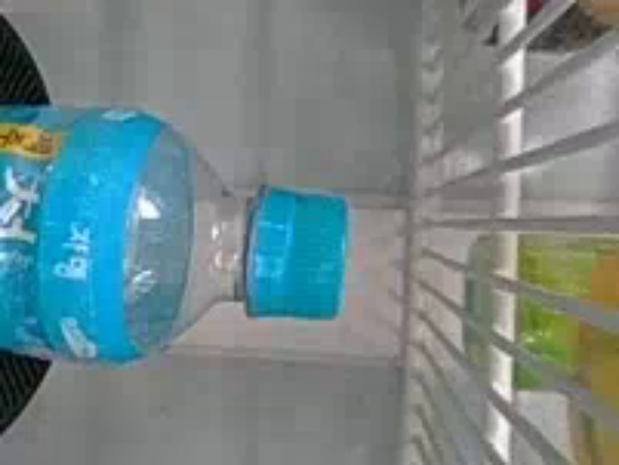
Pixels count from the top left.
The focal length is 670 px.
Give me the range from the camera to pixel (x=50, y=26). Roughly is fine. 396 millimeters
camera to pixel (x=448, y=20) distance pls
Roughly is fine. 351 millimeters
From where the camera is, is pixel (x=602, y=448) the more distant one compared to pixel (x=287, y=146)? no
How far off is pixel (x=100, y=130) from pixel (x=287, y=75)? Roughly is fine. 258 millimeters
